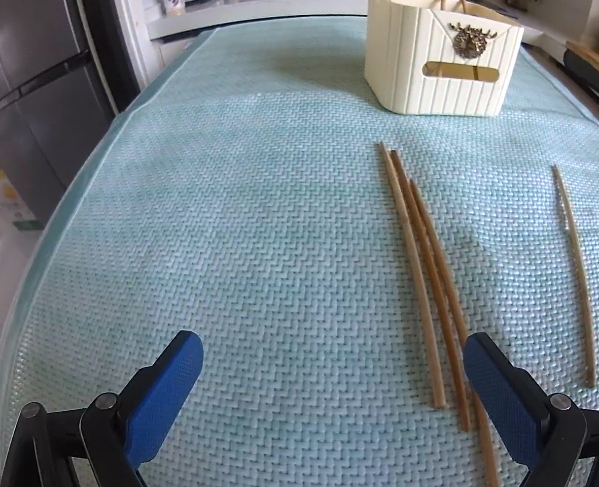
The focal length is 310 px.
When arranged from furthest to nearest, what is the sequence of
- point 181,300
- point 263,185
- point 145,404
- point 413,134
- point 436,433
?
point 413,134 > point 263,185 > point 181,300 > point 436,433 > point 145,404

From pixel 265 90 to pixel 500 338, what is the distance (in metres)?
0.376

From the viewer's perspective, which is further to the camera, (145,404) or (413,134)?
(413,134)

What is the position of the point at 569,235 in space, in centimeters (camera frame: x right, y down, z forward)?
(23.9, -0.7, 20.3)

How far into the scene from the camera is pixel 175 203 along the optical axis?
261mm

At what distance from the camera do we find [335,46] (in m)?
0.463

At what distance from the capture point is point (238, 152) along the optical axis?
0.298 meters

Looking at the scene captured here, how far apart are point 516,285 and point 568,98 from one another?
0.493 m

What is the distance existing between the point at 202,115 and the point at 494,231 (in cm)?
33.3

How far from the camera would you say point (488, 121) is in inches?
12.38

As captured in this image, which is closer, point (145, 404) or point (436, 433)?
point (145, 404)

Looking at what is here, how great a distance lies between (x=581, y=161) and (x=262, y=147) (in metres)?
0.392

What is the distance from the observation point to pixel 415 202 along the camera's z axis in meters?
0.236

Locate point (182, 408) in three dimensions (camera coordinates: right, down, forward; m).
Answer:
(-0.072, 0.097, 0.160)

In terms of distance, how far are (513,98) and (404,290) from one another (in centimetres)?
39.1

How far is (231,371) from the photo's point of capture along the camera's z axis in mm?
173

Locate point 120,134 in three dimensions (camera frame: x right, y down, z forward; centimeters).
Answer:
(-23.7, -14.1, 34.5)

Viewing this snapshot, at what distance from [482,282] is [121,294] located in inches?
10.32

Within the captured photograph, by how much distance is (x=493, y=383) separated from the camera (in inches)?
3.05

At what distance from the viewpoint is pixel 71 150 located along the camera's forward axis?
2.859 ft

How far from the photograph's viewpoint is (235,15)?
1.974ft

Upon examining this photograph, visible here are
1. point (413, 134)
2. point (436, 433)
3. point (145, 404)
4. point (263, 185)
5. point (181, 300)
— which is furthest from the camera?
point (413, 134)
